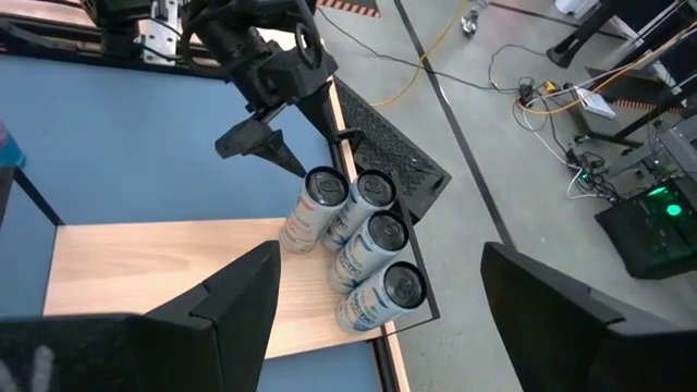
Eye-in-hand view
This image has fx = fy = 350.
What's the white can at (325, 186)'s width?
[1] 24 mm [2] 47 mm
[2] 47 mm
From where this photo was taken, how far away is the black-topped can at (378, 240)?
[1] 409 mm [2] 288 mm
[1] 409 mm
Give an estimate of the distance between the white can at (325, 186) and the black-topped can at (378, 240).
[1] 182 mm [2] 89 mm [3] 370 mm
[2] 89 mm
